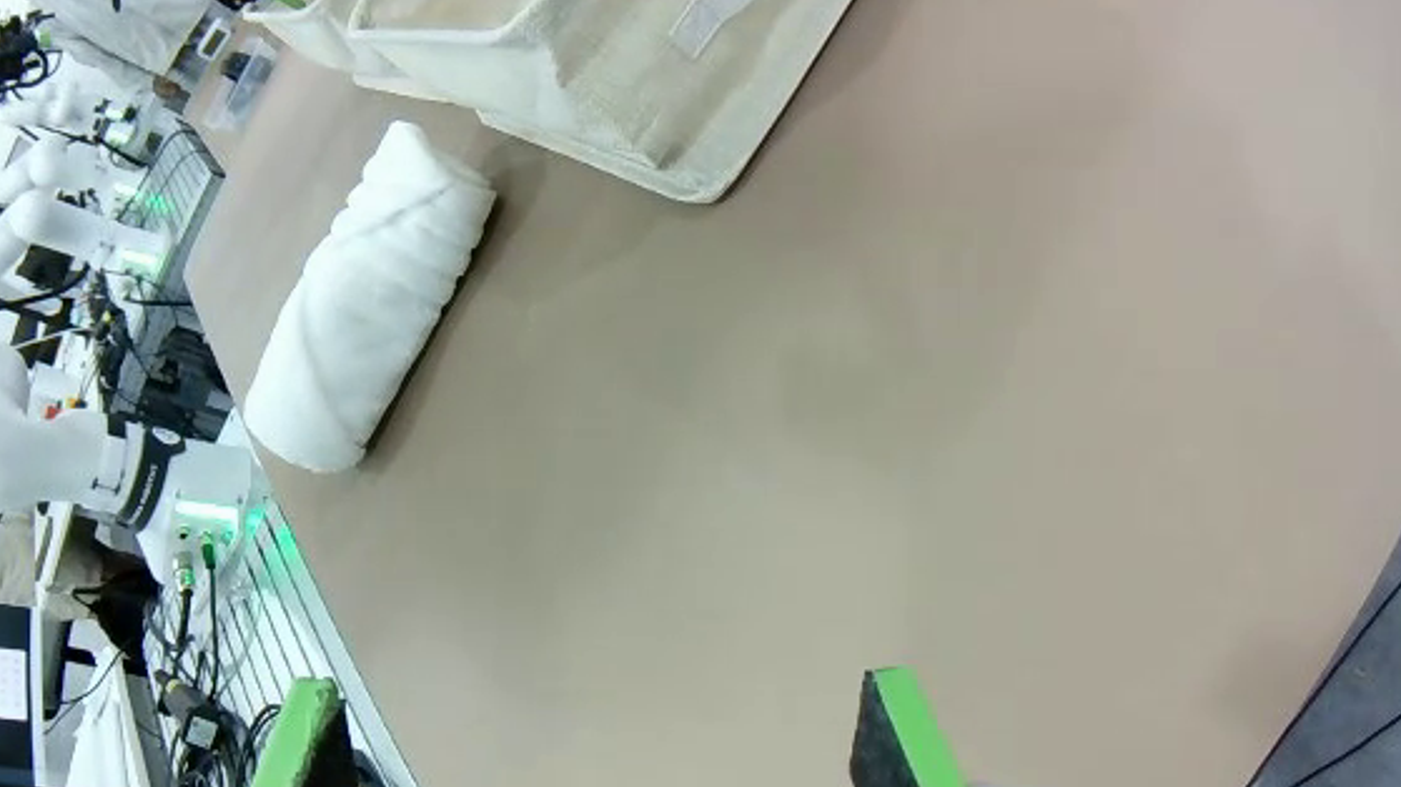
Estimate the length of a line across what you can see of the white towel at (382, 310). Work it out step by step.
Actual span ≈ 8.8 cm
Edge pixels: (304, 267), (429, 337)
Span in the image = √((429 - 304)² + (337 - 267)²) = 143 px
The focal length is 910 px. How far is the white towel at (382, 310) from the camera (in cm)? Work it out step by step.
Distance from the camera = focal length × actual span / span in the image = 910 × 8.8 / 143 = 56.0 cm
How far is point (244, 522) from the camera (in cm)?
102.5
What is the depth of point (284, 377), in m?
0.519
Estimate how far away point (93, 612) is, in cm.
201.3
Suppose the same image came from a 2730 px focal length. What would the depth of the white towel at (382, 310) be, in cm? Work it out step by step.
Distance from the camera = focal length × actual span / span in the image = 2730 × 8.8 / 143 = 168.0 cm
